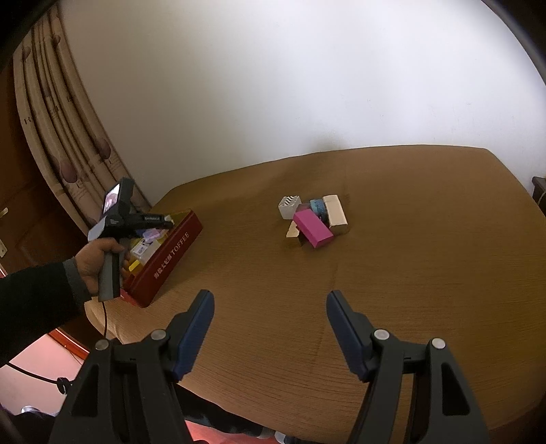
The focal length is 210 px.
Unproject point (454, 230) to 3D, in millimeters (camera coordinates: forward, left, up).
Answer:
(251, -284, 12)

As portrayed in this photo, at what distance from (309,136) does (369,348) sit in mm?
605

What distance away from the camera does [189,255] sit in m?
0.444

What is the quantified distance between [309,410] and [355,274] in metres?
0.184

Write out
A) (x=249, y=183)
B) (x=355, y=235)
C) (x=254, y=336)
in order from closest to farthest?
(x=254, y=336) < (x=355, y=235) < (x=249, y=183)

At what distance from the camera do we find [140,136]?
67.7 cm

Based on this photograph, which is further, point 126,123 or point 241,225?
point 126,123

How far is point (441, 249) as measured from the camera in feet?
0.792

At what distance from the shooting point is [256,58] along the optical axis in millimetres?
427

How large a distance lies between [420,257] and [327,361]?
190 millimetres

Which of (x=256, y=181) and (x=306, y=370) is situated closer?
(x=306, y=370)

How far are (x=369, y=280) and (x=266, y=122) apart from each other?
532 millimetres

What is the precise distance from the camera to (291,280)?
30.4 cm

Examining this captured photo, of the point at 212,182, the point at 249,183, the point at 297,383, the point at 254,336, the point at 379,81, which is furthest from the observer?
the point at 212,182

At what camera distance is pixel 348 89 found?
1.413 ft

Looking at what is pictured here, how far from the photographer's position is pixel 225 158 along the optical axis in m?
0.686

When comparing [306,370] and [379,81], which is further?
[379,81]

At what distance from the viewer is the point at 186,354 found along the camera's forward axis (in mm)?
70

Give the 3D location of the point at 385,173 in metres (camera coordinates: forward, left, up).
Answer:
(0.418, -0.246, 0.145)

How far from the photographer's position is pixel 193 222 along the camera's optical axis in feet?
1.500

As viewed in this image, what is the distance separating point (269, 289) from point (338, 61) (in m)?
0.554

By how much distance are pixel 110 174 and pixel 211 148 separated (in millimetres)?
493

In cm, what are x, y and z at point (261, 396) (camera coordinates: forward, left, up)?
(18.8, 1.6, -17.5)
